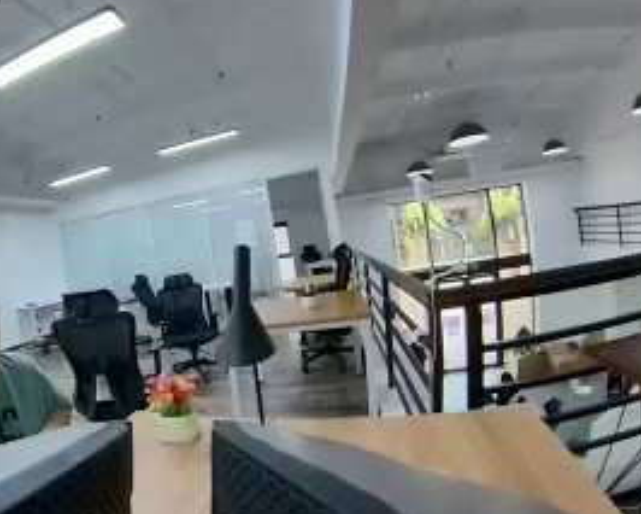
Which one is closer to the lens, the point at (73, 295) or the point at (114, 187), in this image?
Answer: The point at (73, 295)
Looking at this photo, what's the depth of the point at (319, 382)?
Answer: ~3.23 m
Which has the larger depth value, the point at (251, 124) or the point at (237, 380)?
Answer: The point at (251, 124)
